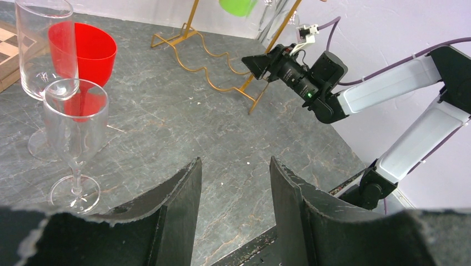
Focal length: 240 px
Input: What's the spacing between the jaw tips and the stem?
Output: 13.2 inches
